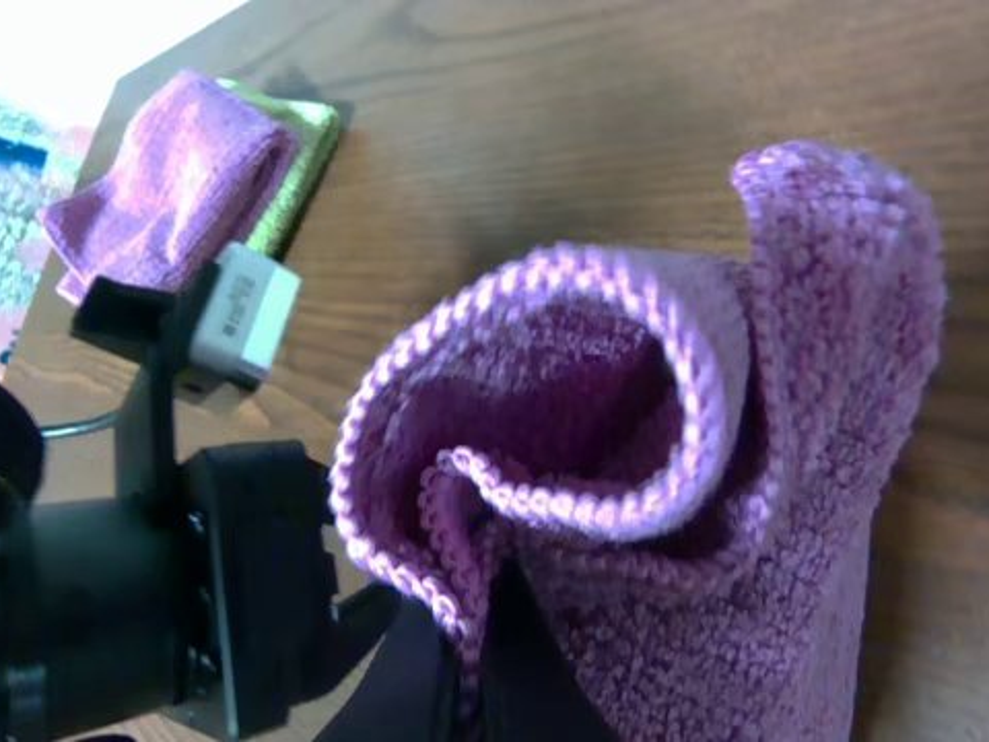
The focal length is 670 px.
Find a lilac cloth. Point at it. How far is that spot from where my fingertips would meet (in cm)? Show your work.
Where the fingertips would meet: at (462, 613), depth ≈ 9.5 cm
Lilac cloth: at (137, 229), depth ≈ 38.8 cm
Ahead = object depth − fingertip depth = 38.8 − 9.5 = 29.3 cm
Right of the fingertips ≈ -19.0 cm
Down from the fingertips ≈ -11.5 cm
Straight-line distance = √(ahead² + right² + down²) = √(29.3² + (-19.0)² + (-11.5)²) = 36.8 cm
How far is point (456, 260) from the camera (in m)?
0.30
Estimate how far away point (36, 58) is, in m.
0.82
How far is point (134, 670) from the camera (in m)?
0.15
